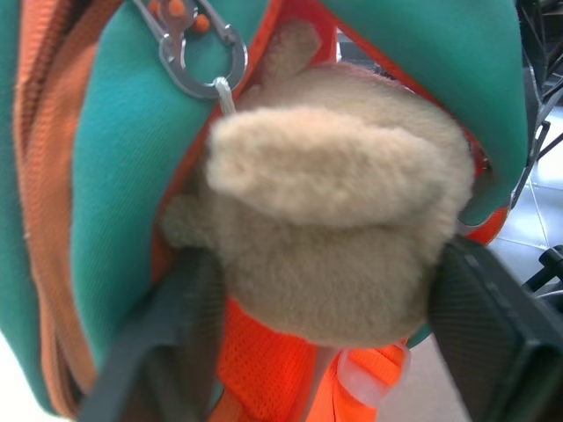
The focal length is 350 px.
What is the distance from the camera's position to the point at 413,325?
8.3cm

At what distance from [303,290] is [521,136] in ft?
0.217

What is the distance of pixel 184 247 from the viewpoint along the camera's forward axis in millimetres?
80

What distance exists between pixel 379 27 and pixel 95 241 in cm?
7.4

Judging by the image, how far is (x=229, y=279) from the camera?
8.1 cm

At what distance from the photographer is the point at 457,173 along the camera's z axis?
7.8 cm

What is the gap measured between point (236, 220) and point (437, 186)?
0.141 ft

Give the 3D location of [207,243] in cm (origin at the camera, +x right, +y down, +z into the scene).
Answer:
(-1.7, 0.7, 7.9)

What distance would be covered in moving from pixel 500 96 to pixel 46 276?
0.358ft

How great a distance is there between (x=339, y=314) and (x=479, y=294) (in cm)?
2.9

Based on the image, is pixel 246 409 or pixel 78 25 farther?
pixel 246 409

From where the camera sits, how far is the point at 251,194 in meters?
0.068

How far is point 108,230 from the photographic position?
67mm

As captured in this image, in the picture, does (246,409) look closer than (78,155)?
No

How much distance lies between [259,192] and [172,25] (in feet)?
0.119

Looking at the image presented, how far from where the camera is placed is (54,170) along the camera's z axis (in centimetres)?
7.0

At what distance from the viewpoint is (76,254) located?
69 millimetres

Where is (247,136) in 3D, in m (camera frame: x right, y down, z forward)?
(-0.007, -0.015, 0.067)

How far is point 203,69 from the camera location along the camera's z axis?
0.069 m

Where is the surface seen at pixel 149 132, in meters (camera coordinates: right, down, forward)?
(-0.025, -0.015, 0.066)
